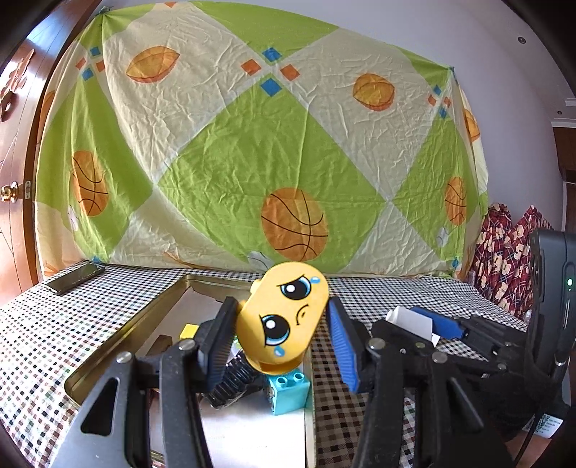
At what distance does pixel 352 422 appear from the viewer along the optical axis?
0.150 metres

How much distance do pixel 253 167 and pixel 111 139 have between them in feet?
1.175

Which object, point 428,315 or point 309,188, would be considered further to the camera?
point 309,188

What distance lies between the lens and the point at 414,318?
0.488 ft

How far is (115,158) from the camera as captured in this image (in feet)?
1.203

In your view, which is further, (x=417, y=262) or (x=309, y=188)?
(x=417, y=262)

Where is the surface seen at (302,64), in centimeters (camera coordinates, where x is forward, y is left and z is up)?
(38.4, -4.8, 42.6)

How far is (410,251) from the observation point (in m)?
0.542

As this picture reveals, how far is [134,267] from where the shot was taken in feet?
1.473

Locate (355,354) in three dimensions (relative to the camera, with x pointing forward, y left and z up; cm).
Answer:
(7.0, -2.7, -3.9)

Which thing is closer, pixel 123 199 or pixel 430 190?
pixel 123 199

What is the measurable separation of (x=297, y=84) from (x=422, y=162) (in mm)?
391

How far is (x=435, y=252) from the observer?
1.836 ft

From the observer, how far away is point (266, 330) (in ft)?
0.324

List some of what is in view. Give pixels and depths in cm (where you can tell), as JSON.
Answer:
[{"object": "black comb", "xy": [230, 382], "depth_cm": 15.6}, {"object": "dark phone", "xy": [74, 279]}, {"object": "gold metal tin", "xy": [144, 320], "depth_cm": 21.7}, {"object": "teal brick", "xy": [290, 391], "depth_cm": 15.2}, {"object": "basketball-print sheet", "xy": [252, 144], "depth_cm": 41.3}, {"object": "yellow cube", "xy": [189, 329]}]

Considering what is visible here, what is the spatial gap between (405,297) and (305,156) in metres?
0.389

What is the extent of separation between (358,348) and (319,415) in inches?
5.99

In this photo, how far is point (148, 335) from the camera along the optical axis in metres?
0.222
